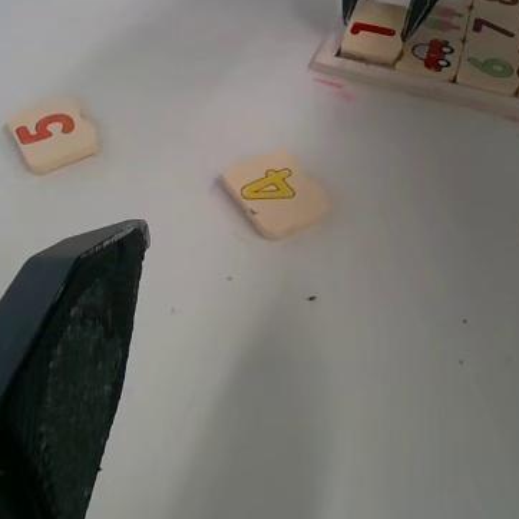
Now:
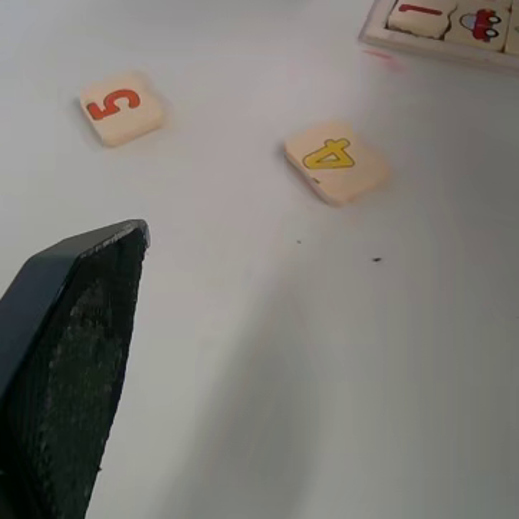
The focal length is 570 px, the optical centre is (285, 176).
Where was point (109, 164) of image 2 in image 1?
[35, 192]
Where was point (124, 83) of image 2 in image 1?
[59, 108]
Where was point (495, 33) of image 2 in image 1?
[447, 63]
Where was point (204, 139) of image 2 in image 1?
[139, 167]
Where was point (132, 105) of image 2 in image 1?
[66, 130]
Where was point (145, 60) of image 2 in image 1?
[85, 86]
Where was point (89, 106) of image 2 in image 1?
[19, 130]
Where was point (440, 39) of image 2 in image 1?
[392, 68]
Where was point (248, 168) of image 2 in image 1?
[183, 198]
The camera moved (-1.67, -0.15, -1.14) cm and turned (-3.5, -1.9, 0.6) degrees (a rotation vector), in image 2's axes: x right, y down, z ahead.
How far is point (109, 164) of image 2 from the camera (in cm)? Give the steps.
In image 1: (35, 192)
Lens distortion: small
Corrected for the turn = (35, 192) rotated by (3.5, 1.9, -0.6) degrees = (57, 160)
Disparity in x = 57 - 109 = -52 px
Pixels from centre = 57 - 285 = -228 px
Depth = (focal length * move right - pixels from centre * move ahead) / disparity = (570 * (-1.67) - (-228) * (-1.14)) / (-52) = (-951.9 - 259.92) / (-52) = -1211.82 / (-52) = 23.3 cm
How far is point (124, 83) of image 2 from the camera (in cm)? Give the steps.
In image 1: (59, 108)
Lens distortion: small
Corrected for the turn = (59, 108) rotated by (3.5, 1.9, -0.6) degrees = (78, 76)
Disparity in x = 78 - 124 = -46 px
Pixels from centre = 78 - 285 = -207 px
Depth = (focal length * move right - pixels from centre * move ahead) / disparity = (570 * (-1.67) - (-207) * (-1.14)) / (-46) = (-951.9 - 235.98) / (-46) = -1187.88 / (-46) = 25.8 cm
